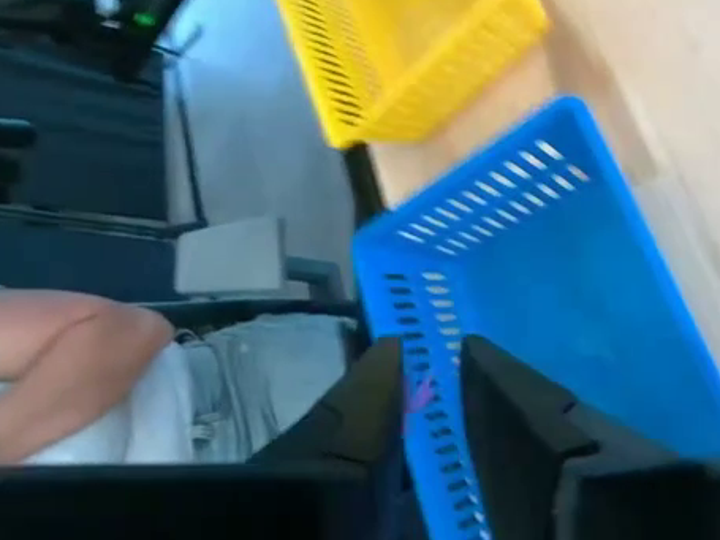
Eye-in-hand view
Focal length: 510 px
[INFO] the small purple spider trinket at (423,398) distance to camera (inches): 8.1
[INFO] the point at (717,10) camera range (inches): 7.3
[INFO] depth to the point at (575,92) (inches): 8.7
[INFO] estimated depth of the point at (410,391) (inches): 8.0
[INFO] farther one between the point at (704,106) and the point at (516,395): point at (704,106)
